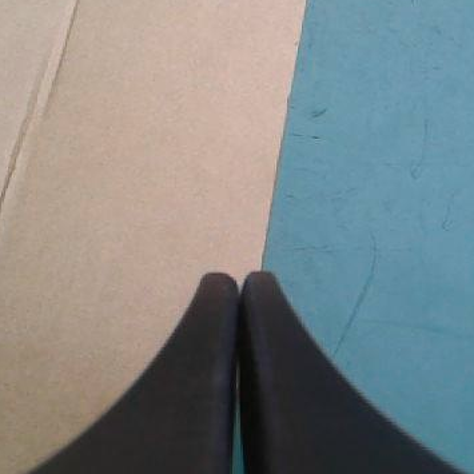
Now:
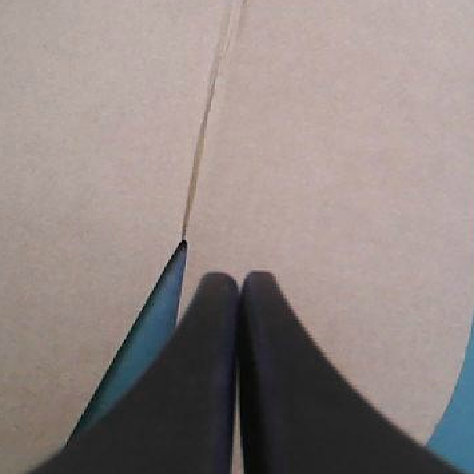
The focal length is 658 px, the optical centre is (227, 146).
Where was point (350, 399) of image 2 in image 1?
on the gripper
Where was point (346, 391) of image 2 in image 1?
on the gripper
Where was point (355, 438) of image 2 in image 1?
on the gripper
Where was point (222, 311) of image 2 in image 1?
on the gripper
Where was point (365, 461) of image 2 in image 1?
on the gripper
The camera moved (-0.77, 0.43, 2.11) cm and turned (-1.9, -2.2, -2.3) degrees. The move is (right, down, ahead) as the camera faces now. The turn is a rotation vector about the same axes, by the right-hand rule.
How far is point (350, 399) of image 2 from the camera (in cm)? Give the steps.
Same point in image 1: it moves with the camera, so can't triangulate
Depth by eye: about 7.9 cm
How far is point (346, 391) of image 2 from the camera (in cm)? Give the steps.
Same point in image 1: it moves with the camera, so can't triangulate
Depth by eye: about 8.1 cm
